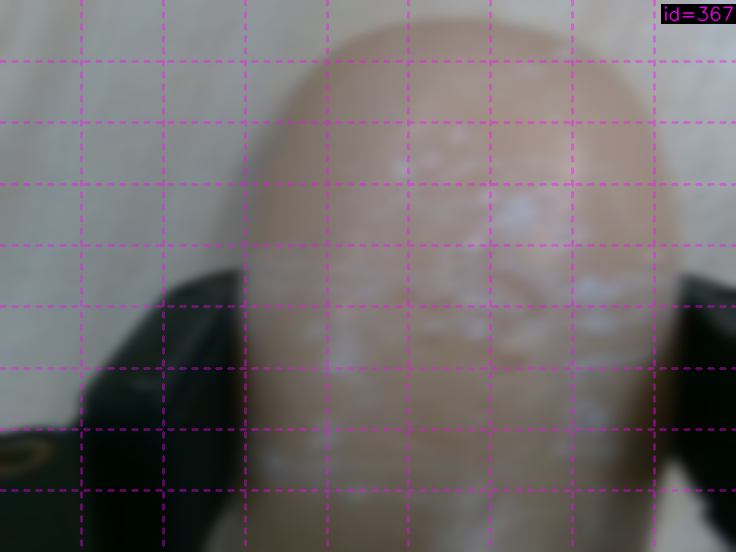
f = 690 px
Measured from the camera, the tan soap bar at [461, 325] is 7 cm away.
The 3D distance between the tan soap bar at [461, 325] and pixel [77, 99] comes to 7 cm.
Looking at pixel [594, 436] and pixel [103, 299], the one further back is pixel [103, 299].
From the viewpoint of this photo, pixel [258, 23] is 11 cm away.
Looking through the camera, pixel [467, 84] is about 8 cm away.
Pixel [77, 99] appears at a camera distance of 11 cm.
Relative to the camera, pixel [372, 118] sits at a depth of 8 cm.
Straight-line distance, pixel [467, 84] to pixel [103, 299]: 7 cm.
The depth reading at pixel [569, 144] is 7 cm.
